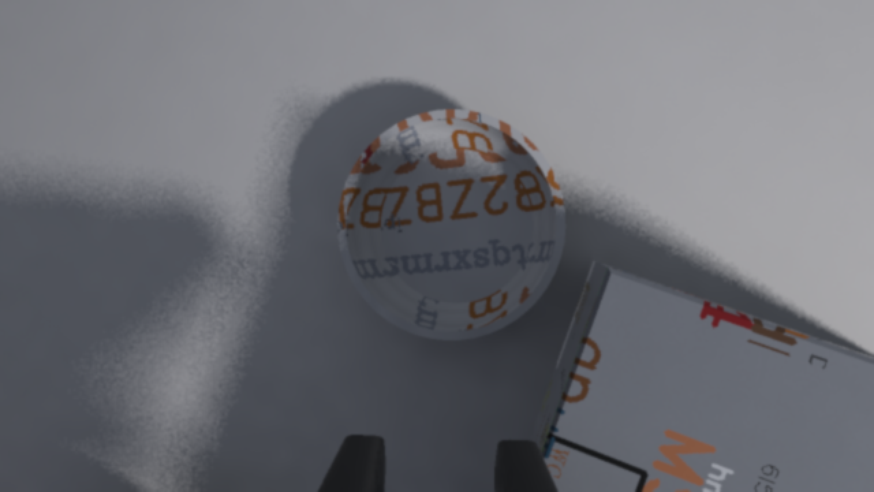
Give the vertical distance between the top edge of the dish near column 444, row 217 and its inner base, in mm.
11
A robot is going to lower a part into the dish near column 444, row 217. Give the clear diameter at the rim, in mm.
52
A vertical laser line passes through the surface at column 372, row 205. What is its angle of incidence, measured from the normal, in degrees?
54
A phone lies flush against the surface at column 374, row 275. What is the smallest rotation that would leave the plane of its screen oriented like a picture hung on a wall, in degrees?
29
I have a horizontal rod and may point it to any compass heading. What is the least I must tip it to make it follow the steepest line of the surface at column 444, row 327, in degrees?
68
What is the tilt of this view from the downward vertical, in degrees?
10
